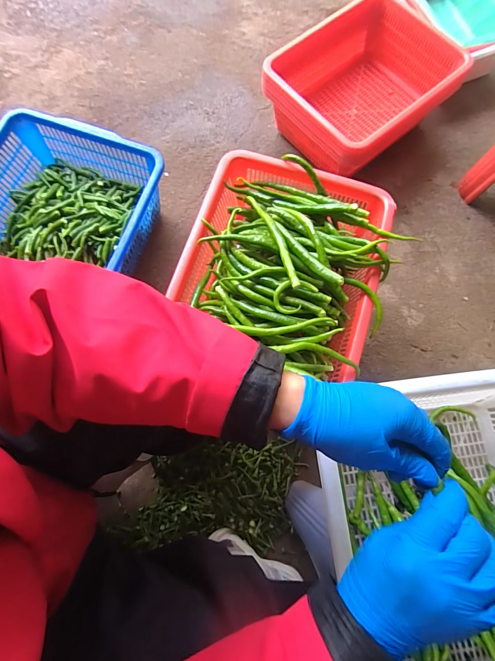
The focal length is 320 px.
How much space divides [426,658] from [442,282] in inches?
31.19

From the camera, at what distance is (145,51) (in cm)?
108.0

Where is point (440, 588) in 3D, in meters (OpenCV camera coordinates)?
(0.117, 0.156, 0.179)

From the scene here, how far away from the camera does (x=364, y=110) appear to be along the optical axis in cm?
97.2

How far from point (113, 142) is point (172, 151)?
230 millimetres

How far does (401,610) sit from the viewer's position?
18.7 centimetres

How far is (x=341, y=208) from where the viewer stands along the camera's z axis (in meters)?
0.590

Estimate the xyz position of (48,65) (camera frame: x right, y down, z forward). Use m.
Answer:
(-0.612, -0.806, 1.060)

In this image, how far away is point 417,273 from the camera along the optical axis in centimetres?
87.4

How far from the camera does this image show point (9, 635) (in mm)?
192

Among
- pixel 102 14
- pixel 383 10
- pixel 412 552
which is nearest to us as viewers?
pixel 412 552

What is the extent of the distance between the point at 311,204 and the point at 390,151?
56.2 cm

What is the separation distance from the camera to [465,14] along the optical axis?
1.069m

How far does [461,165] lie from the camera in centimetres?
98.5

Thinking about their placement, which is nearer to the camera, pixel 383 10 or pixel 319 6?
pixel 383 10

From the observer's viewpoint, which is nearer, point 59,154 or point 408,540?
point 408,540

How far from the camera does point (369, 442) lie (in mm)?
202

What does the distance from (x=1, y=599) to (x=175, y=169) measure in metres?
0.995

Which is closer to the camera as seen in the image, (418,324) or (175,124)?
(418,324)

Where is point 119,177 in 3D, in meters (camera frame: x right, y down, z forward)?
(-0.332, -0.391, 0.870)

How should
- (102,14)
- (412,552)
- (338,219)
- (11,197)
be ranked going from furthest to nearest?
1. (102,14)
2. (11,197)
3. (338,219)
4. (412,552)

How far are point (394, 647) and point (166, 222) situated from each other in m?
0.922

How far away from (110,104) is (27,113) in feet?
0.993
